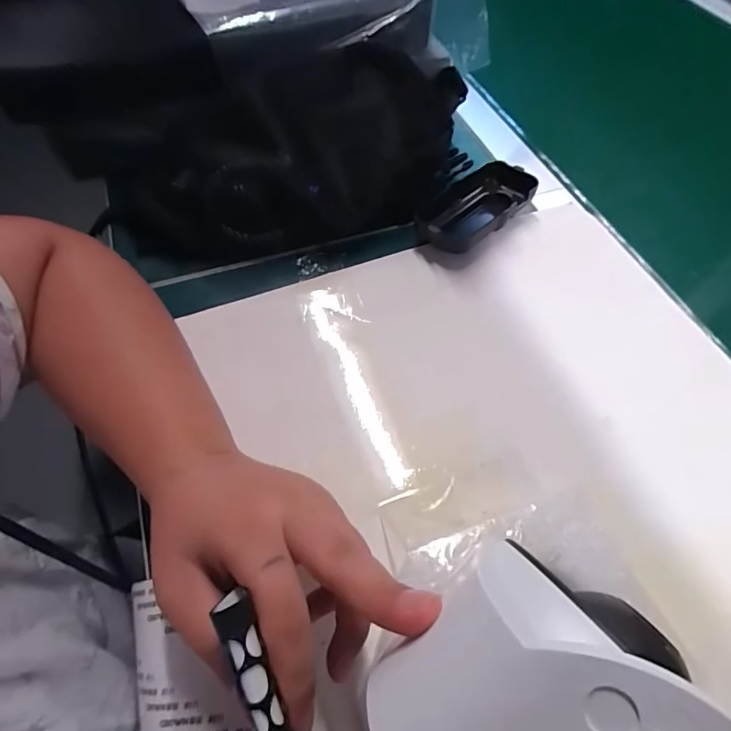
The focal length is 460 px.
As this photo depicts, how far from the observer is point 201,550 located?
175 millimetres

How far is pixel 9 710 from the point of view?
19.3 cm

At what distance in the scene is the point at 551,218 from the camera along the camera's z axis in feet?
1.259

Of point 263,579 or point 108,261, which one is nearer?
point 263,579

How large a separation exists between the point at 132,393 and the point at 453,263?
9.48 inches

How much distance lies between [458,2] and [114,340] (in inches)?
16.52

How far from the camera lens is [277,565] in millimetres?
162

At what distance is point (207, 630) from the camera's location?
17.0cm

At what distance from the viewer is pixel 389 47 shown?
0.383 metres

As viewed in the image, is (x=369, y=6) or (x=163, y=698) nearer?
(x=163, y=698)

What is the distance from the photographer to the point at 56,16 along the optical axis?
0.345m

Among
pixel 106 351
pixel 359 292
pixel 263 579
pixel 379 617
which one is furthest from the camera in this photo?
pixel 359 292

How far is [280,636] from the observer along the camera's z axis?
154 mm

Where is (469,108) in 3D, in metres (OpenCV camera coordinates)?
(0.102, -0.254, 0.451)

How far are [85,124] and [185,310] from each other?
0.175m

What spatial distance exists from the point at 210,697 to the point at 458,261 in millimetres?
307

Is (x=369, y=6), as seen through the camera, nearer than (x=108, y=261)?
No

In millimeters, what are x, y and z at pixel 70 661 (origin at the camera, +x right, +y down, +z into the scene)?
(-144, 145, 223)

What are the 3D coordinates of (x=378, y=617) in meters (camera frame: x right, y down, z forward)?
(0.004, 0.077, 0.139)

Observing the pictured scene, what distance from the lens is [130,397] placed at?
0.793ft

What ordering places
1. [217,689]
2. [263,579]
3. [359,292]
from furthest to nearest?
[359,292] > [217,689] > [263,579]

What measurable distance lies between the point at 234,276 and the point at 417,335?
147 mm

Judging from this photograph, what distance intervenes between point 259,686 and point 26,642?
0.139m
